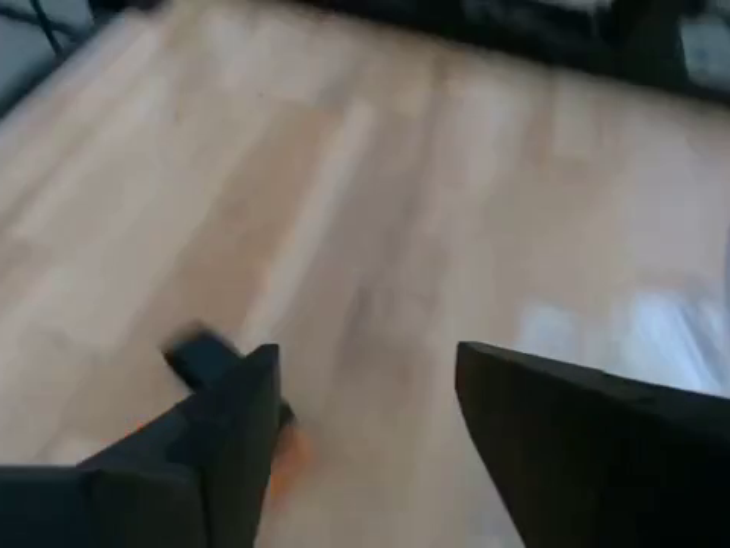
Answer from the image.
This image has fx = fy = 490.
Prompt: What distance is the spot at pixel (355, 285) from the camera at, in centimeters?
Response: 24.1 centimeters.

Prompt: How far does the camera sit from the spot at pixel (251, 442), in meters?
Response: Its depth is about 0.077 meters.

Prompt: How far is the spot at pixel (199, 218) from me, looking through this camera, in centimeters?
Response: It's 25.1 centimeters away.

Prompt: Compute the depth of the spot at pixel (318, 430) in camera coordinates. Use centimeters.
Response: 19.7 centimeters, roughly.

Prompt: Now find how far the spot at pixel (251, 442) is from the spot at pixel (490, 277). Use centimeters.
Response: They're about 19.7 centimeters apart.

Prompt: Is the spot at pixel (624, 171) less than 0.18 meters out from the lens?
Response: No.

